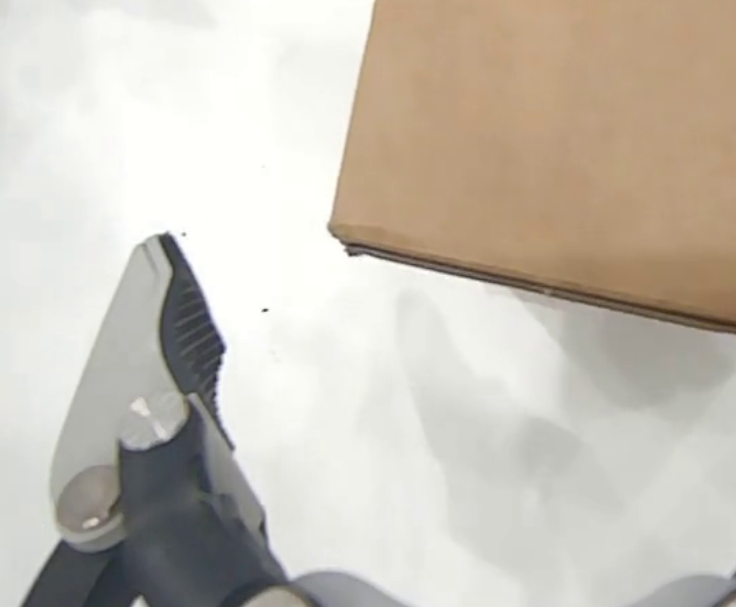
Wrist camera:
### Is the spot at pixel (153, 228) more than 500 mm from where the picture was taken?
Nope

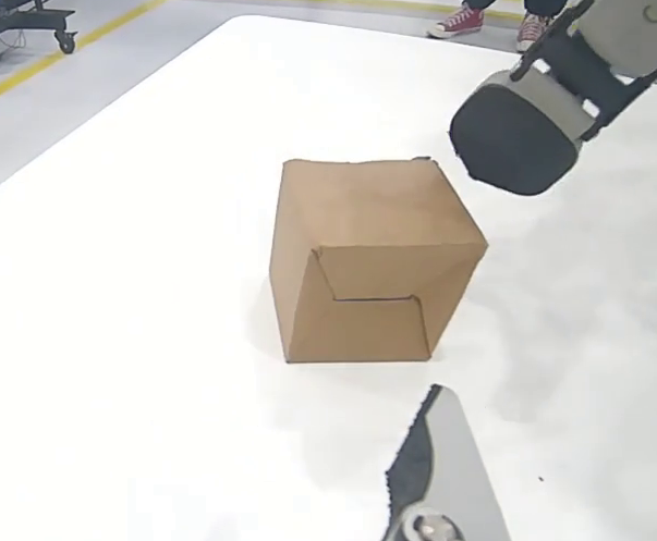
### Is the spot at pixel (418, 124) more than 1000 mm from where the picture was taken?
Nope

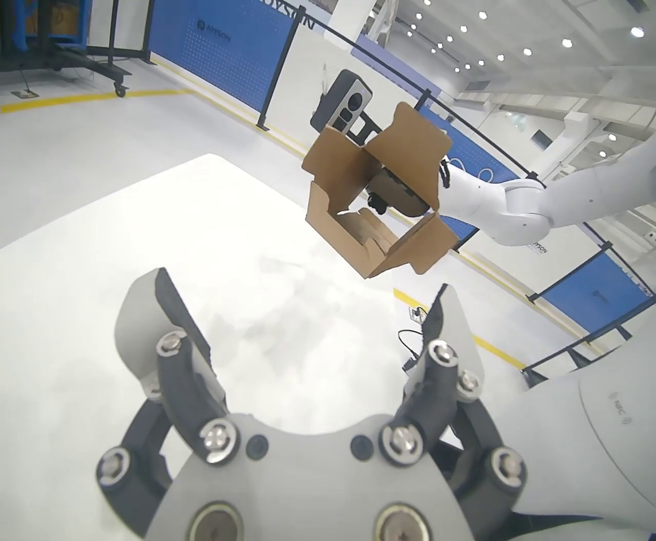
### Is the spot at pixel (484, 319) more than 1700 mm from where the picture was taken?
Yep

